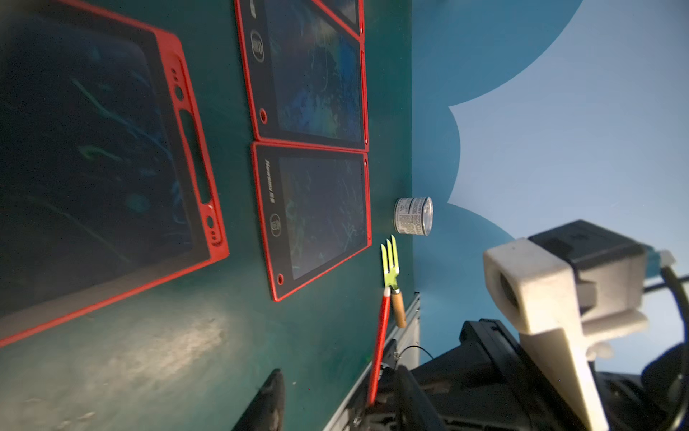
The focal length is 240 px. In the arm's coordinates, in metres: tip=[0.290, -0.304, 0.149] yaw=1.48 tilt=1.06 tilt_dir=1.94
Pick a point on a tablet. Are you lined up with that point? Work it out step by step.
Tablet: pixel (111, 217)
Spot straight below the gripper: (176, 302)
Error right in the image: about -0.031 m
Error up in the image: about 0.055 m
Image right, in the arm's axes = (cos(yaw), sin(yaw)) = (cos(1.48), sin(1.48)) = (0.091, 0.996)
Image up, in the arm's axes = (-sin(yaw), cos(yaw)) = (-0.996, 0.091)
Move = error right * image right + error up * image up = -0.031 * (0.091, 0.996) + 0.055 * (-0.996, 0.091) = (-0.058, -0.026) m
Target = tip + move = (0.290, -0.304) + (-0.058, -0.026) = (0.232, -0.330) m
Length of the move = sqrt((-0.058)^2 + (-0.026)^2) = 0.064 m
Lined up (within 0.02 m)? 0.064 >= 0.02, so no
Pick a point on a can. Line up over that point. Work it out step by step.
Can: pixel (412, 208)
Spot straight below the gripper: (176, 302)
Error right in the image: about 0.399 m
Error up in the image: about 0.063 m
Image right, in the arm's axes = (cos(yaw), sin(yaw)) = (cos(1.48), sin(1.48)) = (0.091, 0.996)
Image up, in the arm's axes = (-sin(yaw), cos(yaw)) = (-0.996, 0.091)
Move = error right * image right + error up * image up = 0.399 * (0.091, 0.996) + 0.063 * (-0.996, 0.091) = (-0.026, 0.403) m
Target = tip + move = (0.290, -0.304) + (-0.026, 0.403) = (0.264, 0.099) m
Length of the move = sqrt((-0.026)^2 + 0.403^2) = 0.404 m
Already lined up (within 0.02 m)? 0.404 >= 0.02, so no
